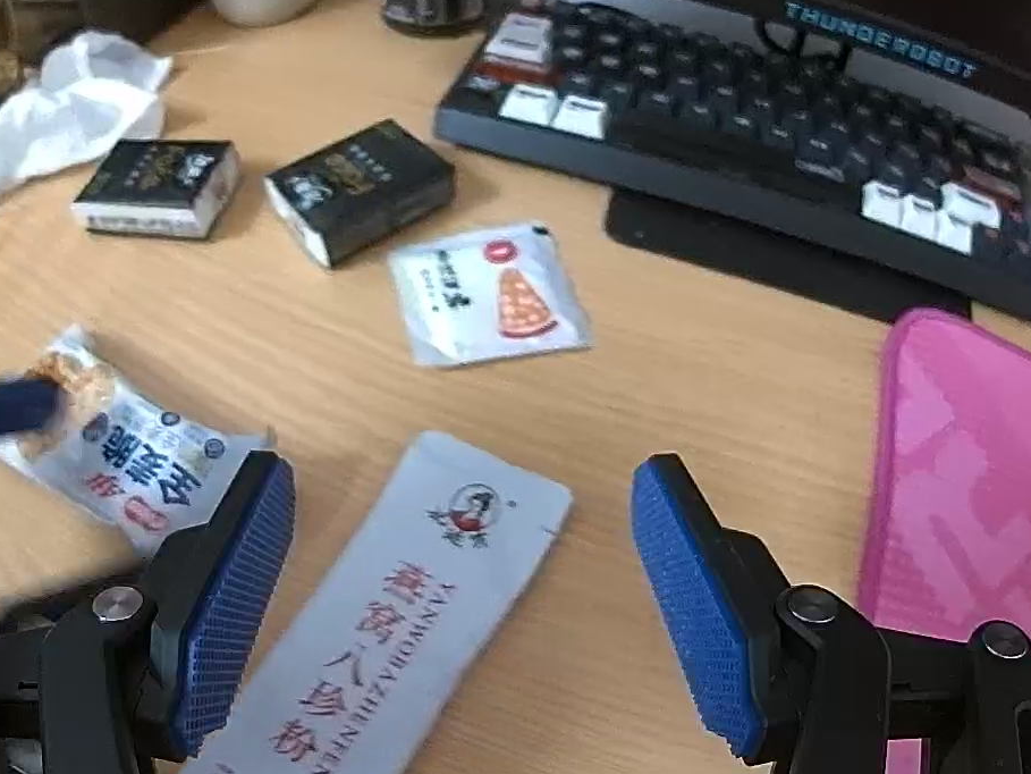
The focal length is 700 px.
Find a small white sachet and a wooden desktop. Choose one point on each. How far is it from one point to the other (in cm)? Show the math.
Small white sachet: at (489, 295), depth ~ 25.3 cm
Wooden desktop: at (370, 386), depth ~ 23.1 cm
Gap in the image plane ~ 5.0 cm
Depth gap = 25.3 - 23.1 = 2.2 cm
Distance = sqrt(gap in the image plane**2 + depth gap**2) = sqrt(5.0**2 + 2.2**2) = 5.5 cm
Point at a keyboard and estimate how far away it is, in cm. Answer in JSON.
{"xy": [755, 136], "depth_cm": 28.3}
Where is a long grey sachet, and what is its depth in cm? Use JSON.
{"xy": [364, 670], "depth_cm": 16.0}
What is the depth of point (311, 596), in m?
0.18
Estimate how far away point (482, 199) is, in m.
0.29
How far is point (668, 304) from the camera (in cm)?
25.4
